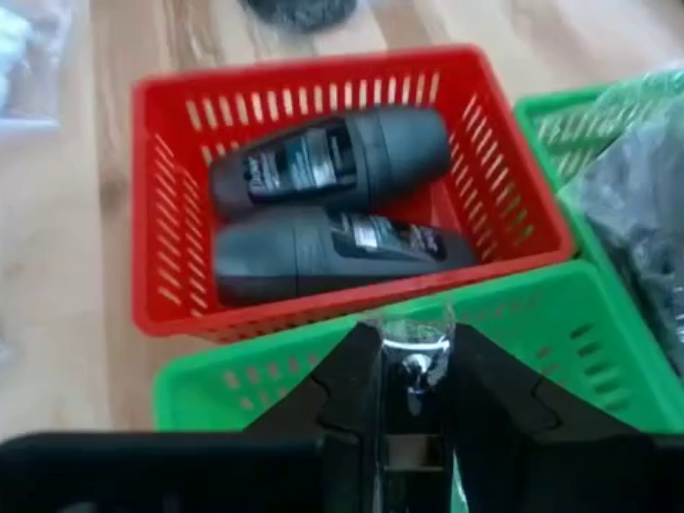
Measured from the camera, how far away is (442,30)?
0.298 m

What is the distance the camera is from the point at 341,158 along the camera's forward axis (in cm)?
19.9

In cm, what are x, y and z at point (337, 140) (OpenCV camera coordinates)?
(-0.2, -5.0, 20.0)

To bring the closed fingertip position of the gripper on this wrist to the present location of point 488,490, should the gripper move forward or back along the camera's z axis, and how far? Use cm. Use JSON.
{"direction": "back", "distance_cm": 3.6}

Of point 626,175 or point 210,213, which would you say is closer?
point 626,175

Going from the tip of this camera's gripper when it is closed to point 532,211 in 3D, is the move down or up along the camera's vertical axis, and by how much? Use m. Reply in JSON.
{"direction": "up", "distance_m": 0.037}

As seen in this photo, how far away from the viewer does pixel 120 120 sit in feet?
0.847

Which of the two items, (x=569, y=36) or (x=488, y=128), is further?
(x=569, y=36)

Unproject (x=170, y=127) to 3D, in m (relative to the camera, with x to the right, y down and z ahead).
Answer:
(-0.075, -0.056, 0.206)

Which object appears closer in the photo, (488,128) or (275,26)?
(488,128)

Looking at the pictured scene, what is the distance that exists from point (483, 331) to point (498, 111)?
3.66 inches

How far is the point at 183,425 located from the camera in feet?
0.467

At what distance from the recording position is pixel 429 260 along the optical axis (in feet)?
0.611

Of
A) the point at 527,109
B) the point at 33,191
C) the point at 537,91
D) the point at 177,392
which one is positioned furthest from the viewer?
the point at 537,91

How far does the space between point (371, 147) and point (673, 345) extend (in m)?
0.133

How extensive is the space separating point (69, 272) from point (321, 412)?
0.196 metres

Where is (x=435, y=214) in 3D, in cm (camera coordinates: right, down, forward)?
(4.7, -2.1, 22.9)

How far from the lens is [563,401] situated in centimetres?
6.5

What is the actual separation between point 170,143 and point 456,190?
0.135m

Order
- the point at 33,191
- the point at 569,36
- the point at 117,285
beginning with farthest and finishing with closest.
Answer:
the point at 569,36 > the point at 33,191 > the point at 117,285

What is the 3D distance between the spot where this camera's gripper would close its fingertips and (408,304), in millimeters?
47

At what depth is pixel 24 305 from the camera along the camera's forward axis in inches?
8.26

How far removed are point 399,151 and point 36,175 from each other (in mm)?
184

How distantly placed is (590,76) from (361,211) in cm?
19.1

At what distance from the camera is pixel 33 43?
0.281 meters

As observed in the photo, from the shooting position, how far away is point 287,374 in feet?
0.510

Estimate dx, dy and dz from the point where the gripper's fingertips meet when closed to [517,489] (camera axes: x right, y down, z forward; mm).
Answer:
(7, 12, -48)
